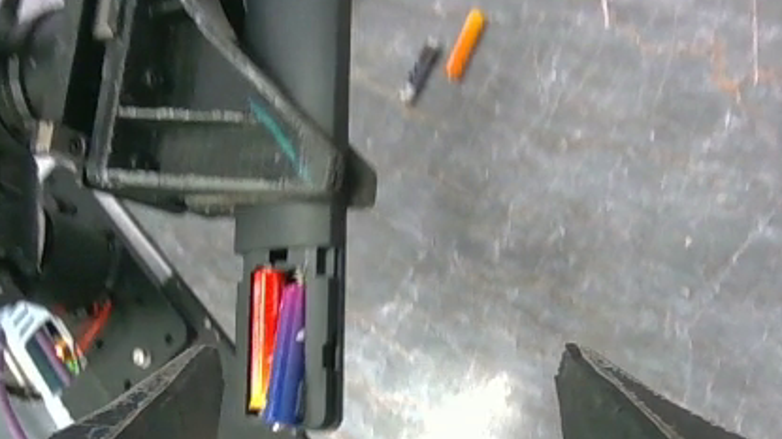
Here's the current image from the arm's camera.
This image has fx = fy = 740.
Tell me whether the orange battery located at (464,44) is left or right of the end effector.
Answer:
Right
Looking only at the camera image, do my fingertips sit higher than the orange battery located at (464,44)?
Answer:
No
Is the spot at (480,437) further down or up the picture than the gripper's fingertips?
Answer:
Down
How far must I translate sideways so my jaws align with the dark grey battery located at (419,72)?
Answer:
Right: 1.9 centimeters
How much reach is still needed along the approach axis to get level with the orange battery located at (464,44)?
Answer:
30.8 centimeters
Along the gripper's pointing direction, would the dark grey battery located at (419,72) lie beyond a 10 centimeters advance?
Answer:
Yes
